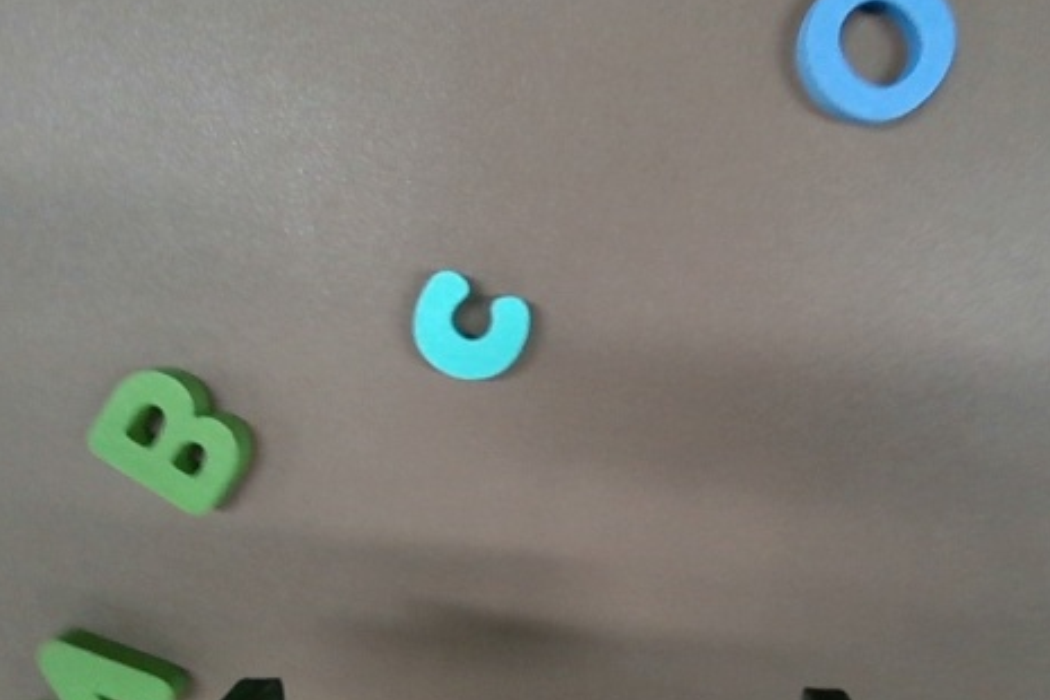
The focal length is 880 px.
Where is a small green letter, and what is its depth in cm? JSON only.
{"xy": [156, 432], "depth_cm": 20.0}
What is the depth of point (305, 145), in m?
0.193
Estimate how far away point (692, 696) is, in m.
0.216
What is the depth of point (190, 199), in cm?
19.3
